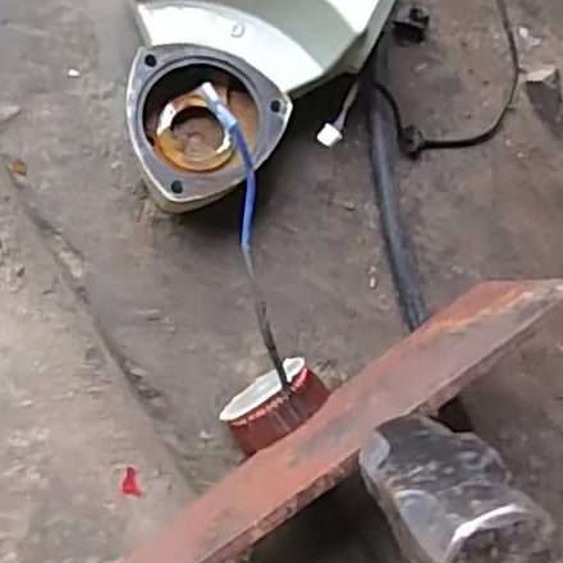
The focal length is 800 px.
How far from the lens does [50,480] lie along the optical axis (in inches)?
17.55

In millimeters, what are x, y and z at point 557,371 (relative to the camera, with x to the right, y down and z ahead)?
(160, 54, 495)

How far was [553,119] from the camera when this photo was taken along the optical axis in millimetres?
500

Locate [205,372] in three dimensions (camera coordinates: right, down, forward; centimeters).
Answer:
(-4.2, 4.9, 42.7)

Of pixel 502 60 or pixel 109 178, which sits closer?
pixel 109 178

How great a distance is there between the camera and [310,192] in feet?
1.498

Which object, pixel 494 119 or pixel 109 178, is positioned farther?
pixel 494 119

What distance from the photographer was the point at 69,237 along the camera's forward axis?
41.4 centimetres

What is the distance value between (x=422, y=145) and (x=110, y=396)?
0.230 metres

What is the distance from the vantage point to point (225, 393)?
430 mm

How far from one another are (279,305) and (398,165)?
0.352ft

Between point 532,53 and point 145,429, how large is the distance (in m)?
0.322

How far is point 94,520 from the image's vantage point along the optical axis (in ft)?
1.486

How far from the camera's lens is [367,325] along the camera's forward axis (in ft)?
1.503

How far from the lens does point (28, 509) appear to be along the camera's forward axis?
440mm

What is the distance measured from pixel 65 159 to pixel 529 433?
1.003 ft

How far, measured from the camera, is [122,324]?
415 mm

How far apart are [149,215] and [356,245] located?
11.9 centimetres

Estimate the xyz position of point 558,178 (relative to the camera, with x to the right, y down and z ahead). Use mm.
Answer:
(162, -60, 506)

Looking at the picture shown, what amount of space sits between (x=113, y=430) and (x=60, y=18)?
0.758ft
